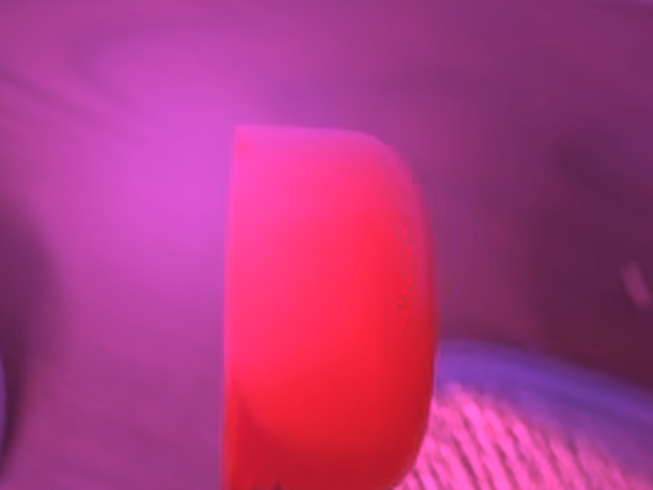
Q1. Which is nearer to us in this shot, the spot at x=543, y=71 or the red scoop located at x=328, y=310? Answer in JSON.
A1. {"answer": "red scoop located at x=328, y=310"}

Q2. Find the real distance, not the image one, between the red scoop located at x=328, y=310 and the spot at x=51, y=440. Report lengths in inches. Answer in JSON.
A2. {"answer_in": 10.1}

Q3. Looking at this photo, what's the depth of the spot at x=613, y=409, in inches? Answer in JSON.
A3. {"answer_in": 10.1}

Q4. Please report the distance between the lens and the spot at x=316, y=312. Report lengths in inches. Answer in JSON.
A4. {"answer_in": 4.0}

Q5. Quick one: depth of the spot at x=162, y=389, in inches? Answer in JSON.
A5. {"answer_in": 12.9}

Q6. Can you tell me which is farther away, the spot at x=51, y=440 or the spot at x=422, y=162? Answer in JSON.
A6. {"answer": "spot at x=422, y=162"}

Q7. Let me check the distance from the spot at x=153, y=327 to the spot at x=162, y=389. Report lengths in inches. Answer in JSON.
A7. {"answer_in": 1.1}

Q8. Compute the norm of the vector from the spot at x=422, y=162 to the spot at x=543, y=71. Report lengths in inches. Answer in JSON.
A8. {"answer_in": 2.9}

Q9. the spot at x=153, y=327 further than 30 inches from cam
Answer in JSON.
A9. {"answer": false}

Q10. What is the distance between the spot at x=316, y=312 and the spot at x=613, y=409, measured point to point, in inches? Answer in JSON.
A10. {"answer_in": 7.2}

